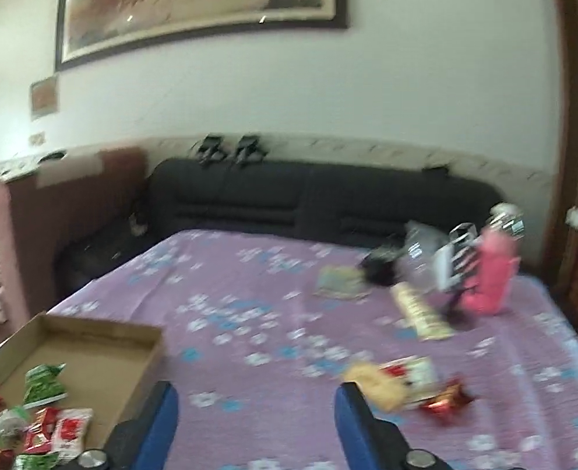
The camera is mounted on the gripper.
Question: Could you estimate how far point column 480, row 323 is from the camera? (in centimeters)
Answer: roughly 50.3 cm

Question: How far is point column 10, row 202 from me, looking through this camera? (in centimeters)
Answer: roughly 104.0 cm

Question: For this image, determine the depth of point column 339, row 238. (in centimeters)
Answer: roughly 150.7 cm

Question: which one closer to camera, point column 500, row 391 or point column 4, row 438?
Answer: point column 4, row 438

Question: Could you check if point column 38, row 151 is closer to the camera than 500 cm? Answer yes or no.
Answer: yes

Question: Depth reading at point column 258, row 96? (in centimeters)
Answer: roughly 174.1 cm

